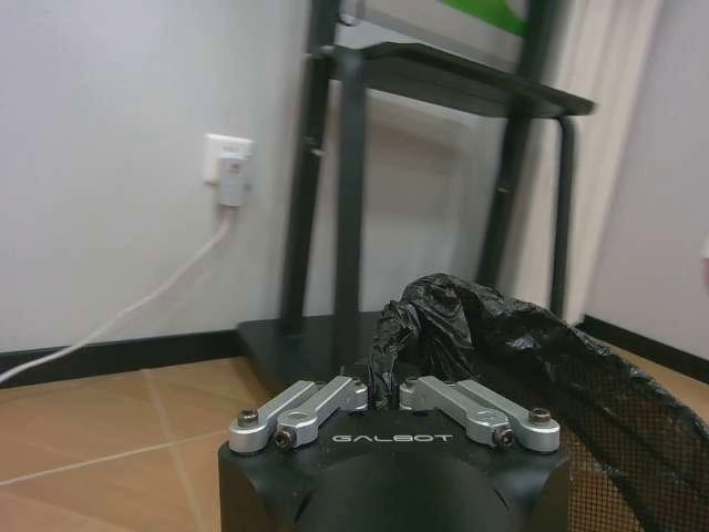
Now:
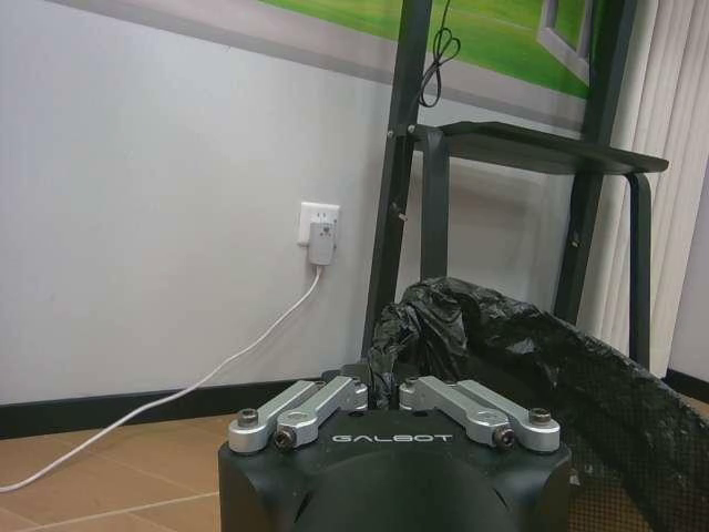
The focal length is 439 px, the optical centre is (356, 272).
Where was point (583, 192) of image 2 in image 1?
[513, 135]
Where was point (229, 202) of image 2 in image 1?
[115, 129]
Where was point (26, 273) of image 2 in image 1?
out of view
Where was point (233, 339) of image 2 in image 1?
[129, 289]
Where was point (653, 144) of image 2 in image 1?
[583, 88]
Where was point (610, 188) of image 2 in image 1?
[539, 130]
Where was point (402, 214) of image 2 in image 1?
[318, 149]
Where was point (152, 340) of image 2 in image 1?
[26, 292]
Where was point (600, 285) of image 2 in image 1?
[526, 232]
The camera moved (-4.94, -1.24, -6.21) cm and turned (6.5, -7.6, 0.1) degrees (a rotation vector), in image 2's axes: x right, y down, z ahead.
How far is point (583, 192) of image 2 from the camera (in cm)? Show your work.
In image 1: (513, 135)
Lens distortion: small
With the camera's turn undone = (513, 135) rotated by (-6.5, 7.6, -0.1) degrees = (576, 181)
Parallax in y = 181 − 192 = -11 px
Pixels from centre = 181 − 272 = -91 px
Depth = (focal length × move down − pixels from centre × move ahead) / parallax = (439 × (-1.24) − (-91) × (-6.21)) / (-11) = (-544.36 − 565.11) / (-11) = -1109.47 / (-11) = 100.9 cm
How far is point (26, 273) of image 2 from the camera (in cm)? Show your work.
In image 1: out of view, so can't triangulate
Estimated depth ≈ 68.2 cm
